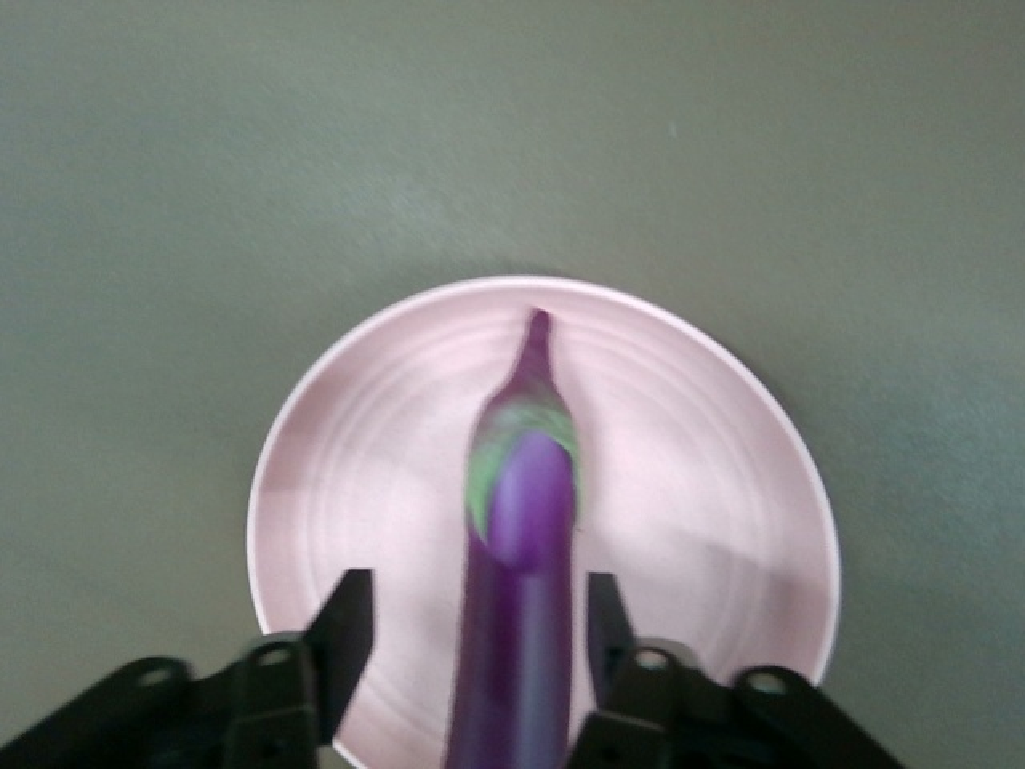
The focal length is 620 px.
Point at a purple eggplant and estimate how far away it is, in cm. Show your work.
Pixel: (510, 704)
Endpoints: (468, 537), (571, 545)
Apparent size = sqrt((571 - 468)**2 + (545 - 537)**2) = 103 px
Real size ~ 3.0 cm
Depth = focal length * real size / apparent size = 620 * 3.0 / 103 = 18.1 cm
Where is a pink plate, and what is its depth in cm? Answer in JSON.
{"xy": [707, 508], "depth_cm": 20.9}
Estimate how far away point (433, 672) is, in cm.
23.2
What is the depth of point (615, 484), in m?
0.214
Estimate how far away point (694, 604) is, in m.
0.214
